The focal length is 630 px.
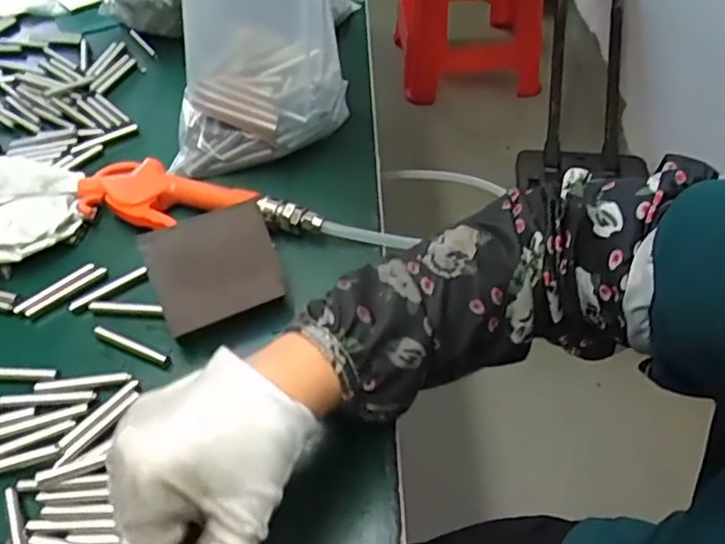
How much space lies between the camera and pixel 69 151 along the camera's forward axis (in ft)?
1.806

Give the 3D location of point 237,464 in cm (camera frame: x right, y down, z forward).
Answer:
(-5.1, 7.8, 25.6)

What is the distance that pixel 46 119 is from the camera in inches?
22.80

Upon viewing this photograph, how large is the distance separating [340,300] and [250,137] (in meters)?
0.238

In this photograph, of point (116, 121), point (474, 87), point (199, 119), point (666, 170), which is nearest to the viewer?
point (666, 170)

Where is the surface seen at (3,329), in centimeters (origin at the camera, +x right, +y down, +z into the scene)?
(-24.3, 3.9, 42.9)

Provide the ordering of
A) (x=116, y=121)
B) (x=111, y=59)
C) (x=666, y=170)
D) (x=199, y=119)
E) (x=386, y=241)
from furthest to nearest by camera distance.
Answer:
(x=111, y=59)
(x=116, y=121)
(x=199, y=119)
(x=386, y=241)
(x=666, y=170)

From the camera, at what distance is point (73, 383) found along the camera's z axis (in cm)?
39.1

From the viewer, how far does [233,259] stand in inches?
15.48

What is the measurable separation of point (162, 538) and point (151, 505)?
0.049ft

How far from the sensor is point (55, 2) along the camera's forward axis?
2.368ft

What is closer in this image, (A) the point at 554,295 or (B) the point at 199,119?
(A) the point at 554,295

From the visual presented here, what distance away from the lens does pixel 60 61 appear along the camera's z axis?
654mm

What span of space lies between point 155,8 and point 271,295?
0.373 meters

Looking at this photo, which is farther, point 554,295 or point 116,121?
point 116,121

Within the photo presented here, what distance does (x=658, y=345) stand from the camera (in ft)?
0.945

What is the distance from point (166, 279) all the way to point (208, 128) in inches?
6.64

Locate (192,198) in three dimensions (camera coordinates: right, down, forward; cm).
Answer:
(-13.1, -5.7, 48.5)

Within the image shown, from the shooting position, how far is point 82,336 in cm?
42.2

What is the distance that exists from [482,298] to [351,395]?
0.270ft

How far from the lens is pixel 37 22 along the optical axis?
0.721 metres

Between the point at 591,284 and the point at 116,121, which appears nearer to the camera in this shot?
the point at 591,284

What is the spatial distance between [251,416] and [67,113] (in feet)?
1.441
